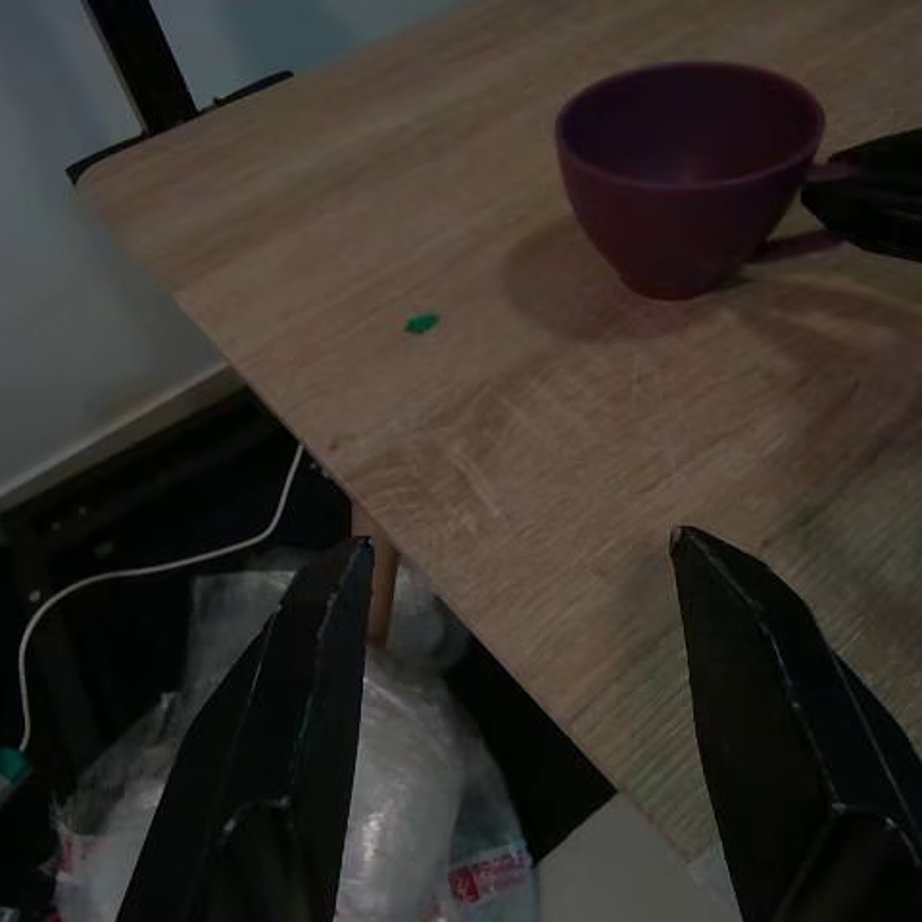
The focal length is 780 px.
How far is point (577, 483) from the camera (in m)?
0.270
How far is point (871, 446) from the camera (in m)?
0.260
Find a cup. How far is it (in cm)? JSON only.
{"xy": [688, 166], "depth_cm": 34.2}
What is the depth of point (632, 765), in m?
0.204
